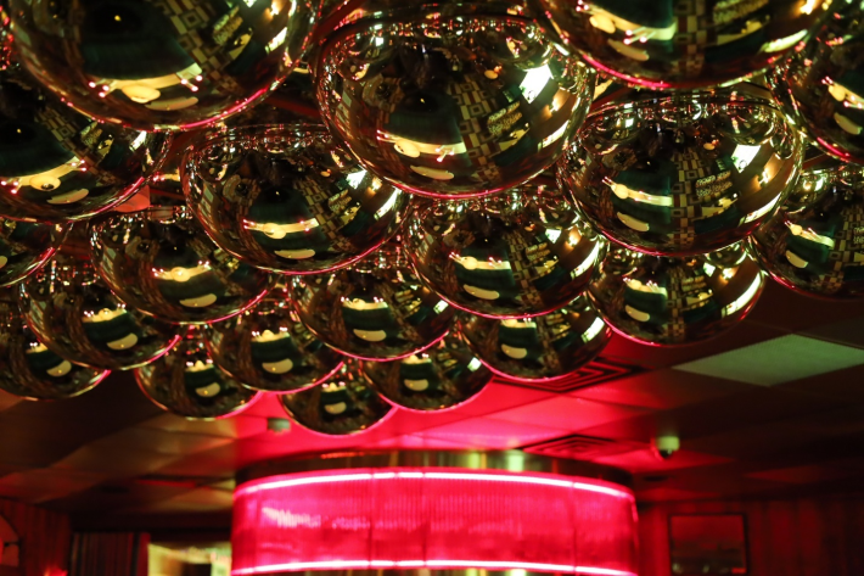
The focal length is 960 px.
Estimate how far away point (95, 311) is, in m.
1.188
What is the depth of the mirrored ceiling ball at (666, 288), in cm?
107.2
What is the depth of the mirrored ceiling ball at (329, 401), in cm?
149.2
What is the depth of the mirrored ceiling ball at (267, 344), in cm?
126.9
